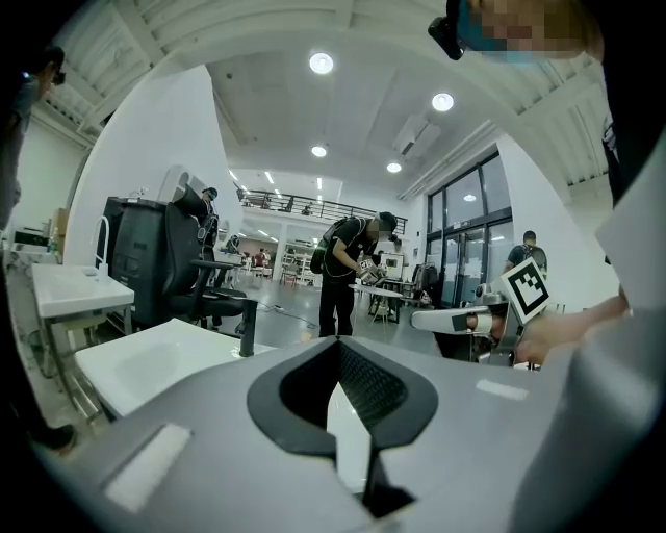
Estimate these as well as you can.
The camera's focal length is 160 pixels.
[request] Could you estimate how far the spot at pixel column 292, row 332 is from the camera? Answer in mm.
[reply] 1646 mm.
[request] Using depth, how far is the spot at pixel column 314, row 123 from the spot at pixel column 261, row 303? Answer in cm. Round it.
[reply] 550 cm.
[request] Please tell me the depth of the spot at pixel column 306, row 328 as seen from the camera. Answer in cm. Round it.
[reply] 183 cm.
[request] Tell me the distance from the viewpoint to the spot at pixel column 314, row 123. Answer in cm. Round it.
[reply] 408 cm.
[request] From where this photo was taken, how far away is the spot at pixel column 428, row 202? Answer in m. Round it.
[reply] 5.54 m.
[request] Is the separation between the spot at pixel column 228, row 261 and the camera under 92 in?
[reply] No.
